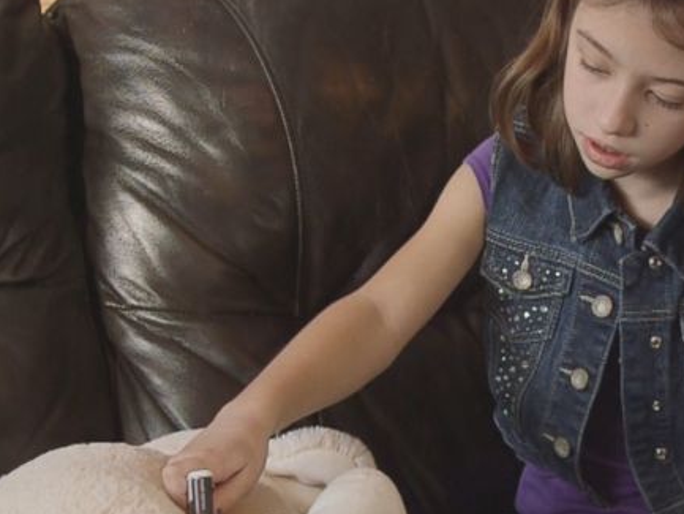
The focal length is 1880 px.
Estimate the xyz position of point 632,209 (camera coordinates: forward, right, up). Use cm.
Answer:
(184, 28, 5)

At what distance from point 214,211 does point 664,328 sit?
0.48 meters

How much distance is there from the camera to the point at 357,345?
5.71 feet

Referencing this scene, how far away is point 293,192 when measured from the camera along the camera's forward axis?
1970mm

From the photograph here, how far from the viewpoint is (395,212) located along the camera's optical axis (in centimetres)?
201

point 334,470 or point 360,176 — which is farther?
point 360,176

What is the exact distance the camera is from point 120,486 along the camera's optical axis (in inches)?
55.6

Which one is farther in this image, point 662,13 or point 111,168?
point 111,168

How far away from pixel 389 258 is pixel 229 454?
0.53 m

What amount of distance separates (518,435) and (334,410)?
0.64ft

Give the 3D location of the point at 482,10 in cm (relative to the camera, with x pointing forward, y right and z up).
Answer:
(213, 16, 28)

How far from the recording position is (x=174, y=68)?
198cm

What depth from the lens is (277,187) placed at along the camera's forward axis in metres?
1.96

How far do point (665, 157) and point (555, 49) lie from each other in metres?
0.18

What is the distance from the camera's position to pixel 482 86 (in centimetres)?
209

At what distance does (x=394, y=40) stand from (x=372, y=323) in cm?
42

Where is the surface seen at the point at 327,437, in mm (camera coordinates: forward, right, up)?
(1662, -13, -159)

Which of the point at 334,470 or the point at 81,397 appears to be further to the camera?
the point at 81,397

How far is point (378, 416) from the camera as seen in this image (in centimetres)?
197

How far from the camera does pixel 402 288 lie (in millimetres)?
1815

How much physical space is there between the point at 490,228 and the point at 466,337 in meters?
0.20
